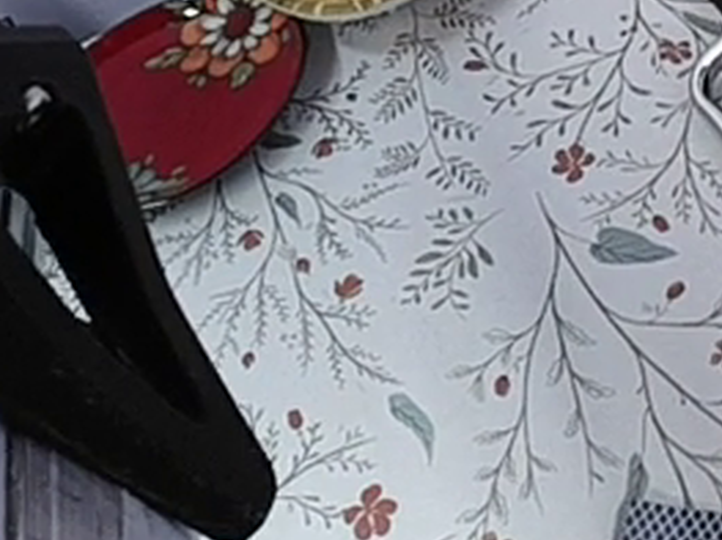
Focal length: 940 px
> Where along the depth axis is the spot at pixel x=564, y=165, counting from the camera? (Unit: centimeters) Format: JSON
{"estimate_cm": 38.0}
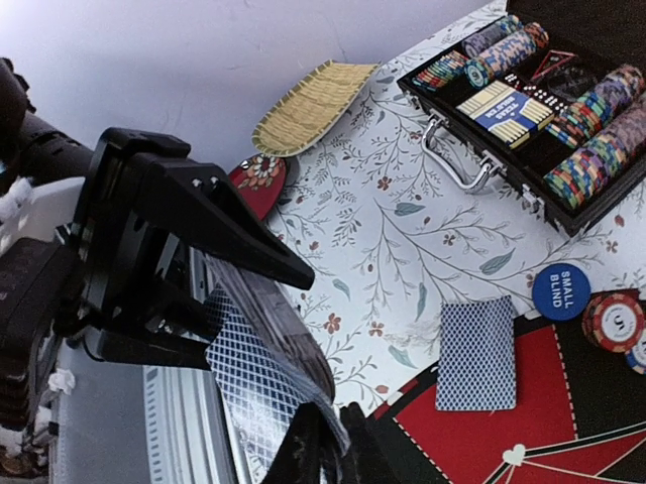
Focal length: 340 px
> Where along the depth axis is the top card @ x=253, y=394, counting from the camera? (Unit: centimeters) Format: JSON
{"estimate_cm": 10.9}
